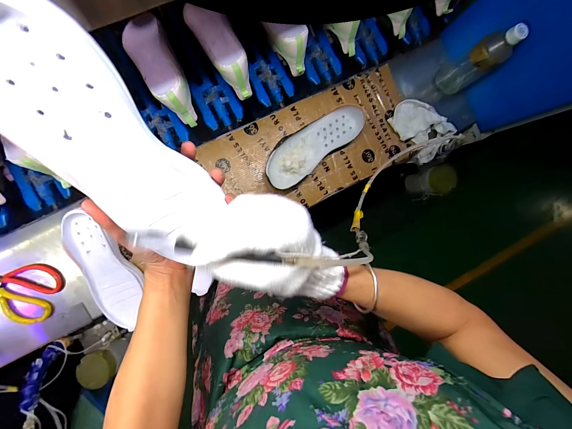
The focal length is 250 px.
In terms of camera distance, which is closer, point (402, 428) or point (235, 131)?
point (402, 428)

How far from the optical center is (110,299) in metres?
0.52

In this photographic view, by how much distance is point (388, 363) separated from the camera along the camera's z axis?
8.19 inches

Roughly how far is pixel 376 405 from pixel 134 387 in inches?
9.90

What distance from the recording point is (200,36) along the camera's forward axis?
1.663ft

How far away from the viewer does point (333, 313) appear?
0.37m

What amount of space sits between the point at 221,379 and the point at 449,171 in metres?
0.72

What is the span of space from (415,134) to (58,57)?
62.9cm

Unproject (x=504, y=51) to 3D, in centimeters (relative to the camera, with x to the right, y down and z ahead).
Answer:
(41.2, -30.9, 46.8)

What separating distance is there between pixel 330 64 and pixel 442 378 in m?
0.65

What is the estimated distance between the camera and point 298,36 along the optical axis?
49.7 centimetres

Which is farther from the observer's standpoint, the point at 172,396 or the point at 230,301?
the point at 230,301

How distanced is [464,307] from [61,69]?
44.4cm

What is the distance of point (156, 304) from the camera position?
29.2 cm

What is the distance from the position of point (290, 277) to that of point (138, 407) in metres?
0.22

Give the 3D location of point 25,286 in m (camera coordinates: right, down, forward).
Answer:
(-0.533, 0.148, 0.507)

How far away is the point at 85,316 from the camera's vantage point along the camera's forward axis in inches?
20.75

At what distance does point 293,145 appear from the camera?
22.00 inches

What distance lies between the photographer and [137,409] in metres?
0.26

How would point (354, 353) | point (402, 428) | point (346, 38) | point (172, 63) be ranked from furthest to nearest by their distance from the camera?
point (346, 38)
point (172, 63)
point (354, 353)
point (402, 428)

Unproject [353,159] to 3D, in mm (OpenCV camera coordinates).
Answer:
(162, -133, 597)

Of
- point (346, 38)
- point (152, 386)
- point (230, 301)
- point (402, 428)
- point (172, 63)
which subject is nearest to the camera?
point (402, 428)
